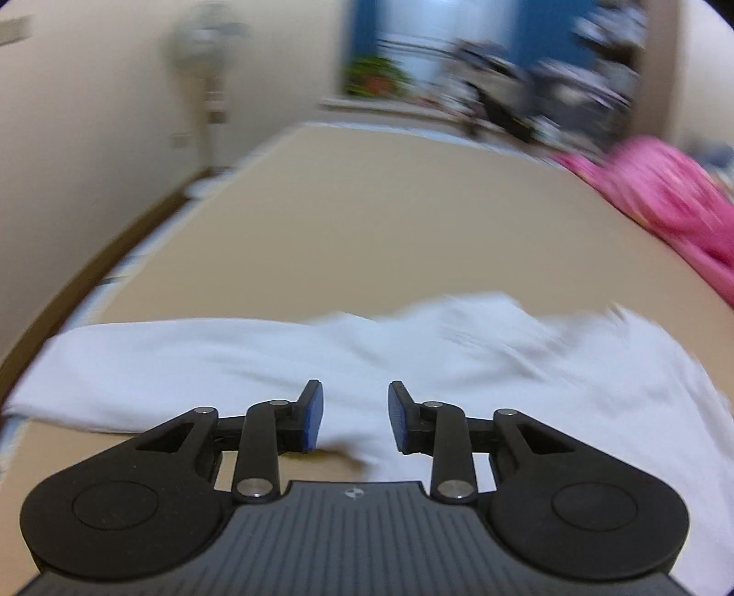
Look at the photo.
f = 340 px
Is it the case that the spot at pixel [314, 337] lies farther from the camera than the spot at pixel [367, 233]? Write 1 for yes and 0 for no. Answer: 0
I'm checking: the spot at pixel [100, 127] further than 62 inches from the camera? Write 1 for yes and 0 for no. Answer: 0
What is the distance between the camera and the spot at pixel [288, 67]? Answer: Somewhere near 58.2 inches.
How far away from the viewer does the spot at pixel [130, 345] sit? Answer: The depth is 10.8 inches.
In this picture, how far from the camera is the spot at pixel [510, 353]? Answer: It's roughly 11.5 inches from the lens.
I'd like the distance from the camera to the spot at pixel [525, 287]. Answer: About 17.3 inches.
